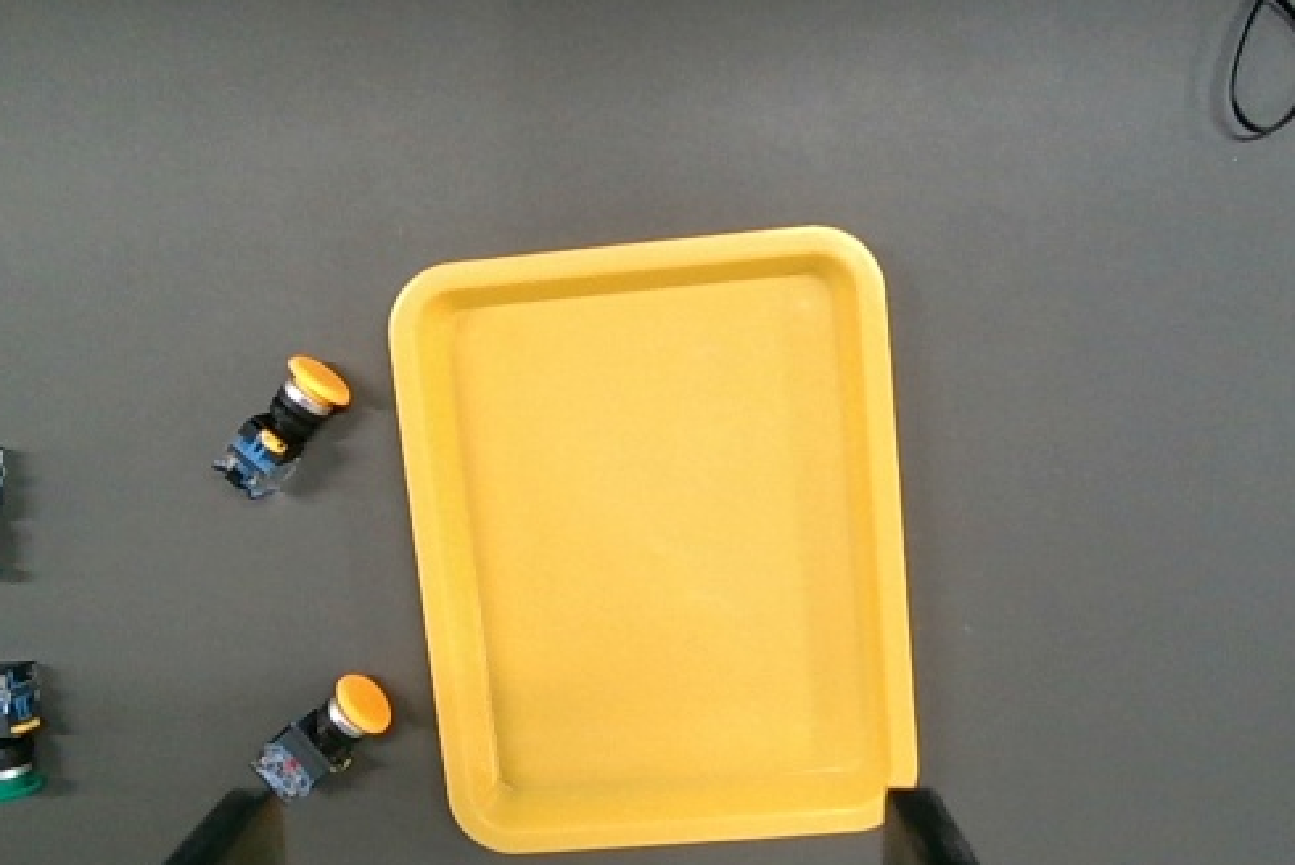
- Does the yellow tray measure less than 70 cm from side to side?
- Yes
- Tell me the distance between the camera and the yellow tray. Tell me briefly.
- Estimated at 58.5 cm.
